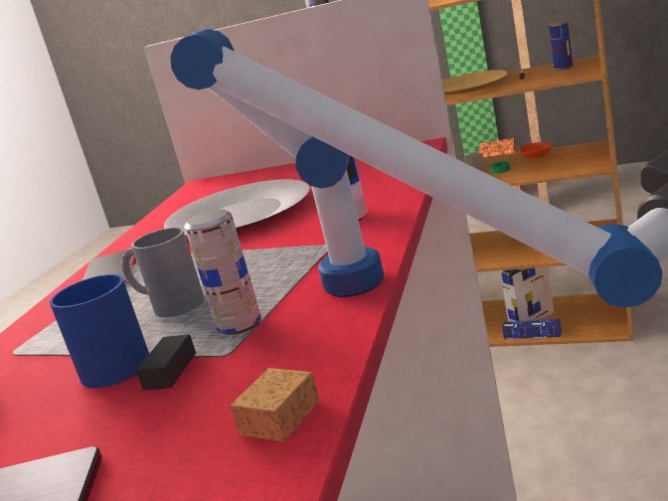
The camera sees the point at (x=555, y=375) at a depth of 226.0 cm.
The camera sees the can at (x=223, y=271) at a depth of 82.8 cm.
The camera sees the point at (x=57, y=484) at a depth of 63.8 cm.
The camera sees the box at (x=275, y=404) at a depth of 64.1 cm.
The camera sees the mug at (x=100, y=330) at a depth of 78.9 cm.
The camera sees the point at (x=341, y=74) at a depth of 147.6 cm.
Measured from the camera, the closer of the point at (x=419, y=145) and the point at (x=370, y=242) is the point at (x=419, y=145).
